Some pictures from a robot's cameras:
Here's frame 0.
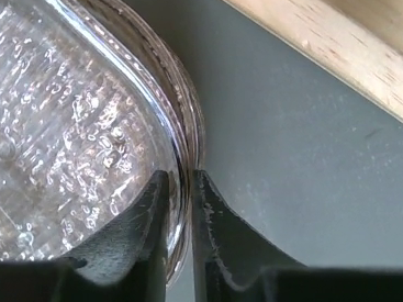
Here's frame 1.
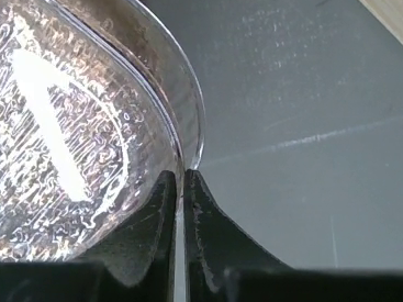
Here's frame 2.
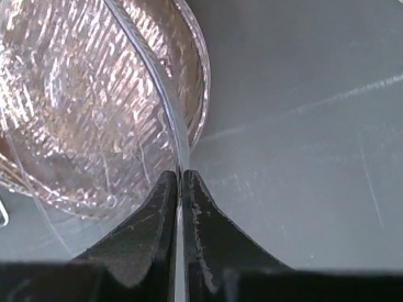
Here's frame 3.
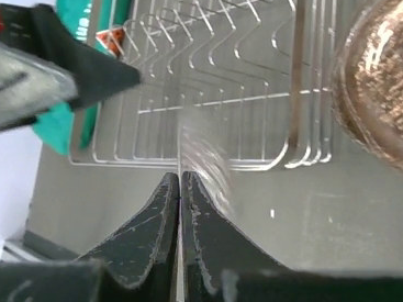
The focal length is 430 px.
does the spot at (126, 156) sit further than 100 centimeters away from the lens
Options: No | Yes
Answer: No
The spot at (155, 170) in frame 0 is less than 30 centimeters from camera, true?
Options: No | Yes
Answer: Yes
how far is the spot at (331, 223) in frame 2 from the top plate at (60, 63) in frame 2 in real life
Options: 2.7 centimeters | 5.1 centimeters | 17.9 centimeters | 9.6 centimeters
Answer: 17.9 centimeters
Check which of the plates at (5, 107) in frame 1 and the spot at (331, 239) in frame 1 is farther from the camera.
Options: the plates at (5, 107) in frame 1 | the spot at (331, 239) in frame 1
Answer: the spot at (331, 239) in frame 1
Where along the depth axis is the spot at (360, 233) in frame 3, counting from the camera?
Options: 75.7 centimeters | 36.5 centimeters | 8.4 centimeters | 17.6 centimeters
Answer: 36.5 centimeters
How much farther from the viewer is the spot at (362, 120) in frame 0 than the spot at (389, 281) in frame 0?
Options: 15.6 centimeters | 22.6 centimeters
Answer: 15.6 centimeters
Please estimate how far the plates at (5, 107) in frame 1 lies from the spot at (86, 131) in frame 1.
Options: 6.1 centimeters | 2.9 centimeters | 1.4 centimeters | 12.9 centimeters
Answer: 2.9 centimeters
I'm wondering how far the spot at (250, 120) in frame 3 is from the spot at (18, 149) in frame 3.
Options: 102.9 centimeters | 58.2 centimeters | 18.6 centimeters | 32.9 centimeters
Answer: 58.2 centimeters
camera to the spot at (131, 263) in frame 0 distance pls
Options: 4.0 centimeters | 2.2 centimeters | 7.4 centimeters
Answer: 7.4 centimeters
